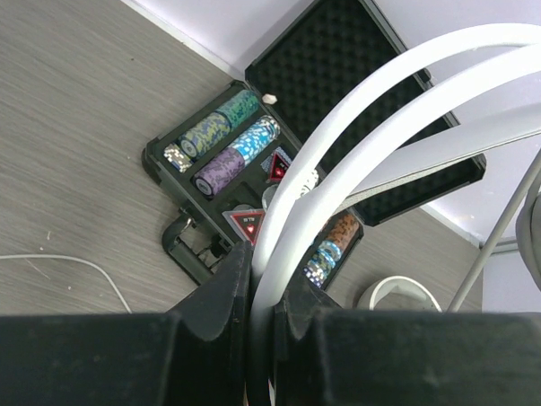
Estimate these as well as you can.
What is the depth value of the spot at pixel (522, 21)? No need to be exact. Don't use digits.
Fifty centimetres
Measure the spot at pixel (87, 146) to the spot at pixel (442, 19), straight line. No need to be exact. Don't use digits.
Fifty-one centimetres
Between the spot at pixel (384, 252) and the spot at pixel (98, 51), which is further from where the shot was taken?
The spot at pixel (384, 252)
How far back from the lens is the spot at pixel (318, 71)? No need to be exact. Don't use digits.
Fifty-seven centimetres
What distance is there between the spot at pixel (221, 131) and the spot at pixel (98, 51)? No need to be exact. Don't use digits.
Twenty-one centimetres
